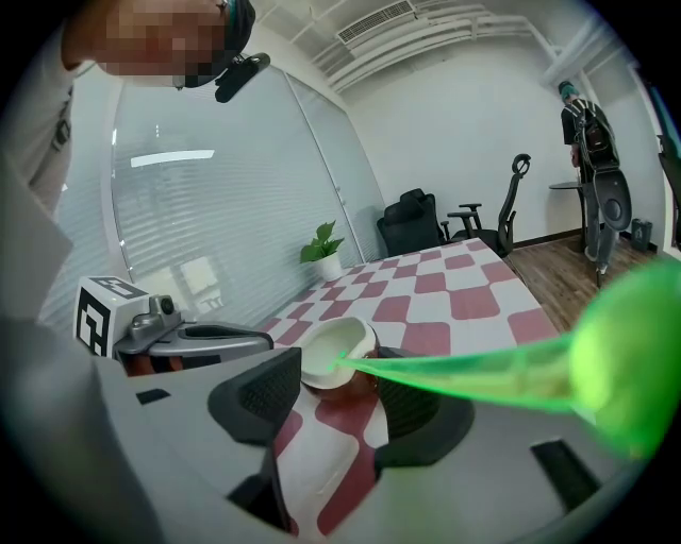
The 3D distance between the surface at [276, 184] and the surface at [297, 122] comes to 24 inches.
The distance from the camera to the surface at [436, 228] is 46 inches.
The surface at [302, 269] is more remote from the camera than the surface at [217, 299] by 11 inches.
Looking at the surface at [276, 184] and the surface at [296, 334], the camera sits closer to the surface at [296, 334].
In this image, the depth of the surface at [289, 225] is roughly 26 inches.
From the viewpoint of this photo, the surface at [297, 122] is 32 inches away.
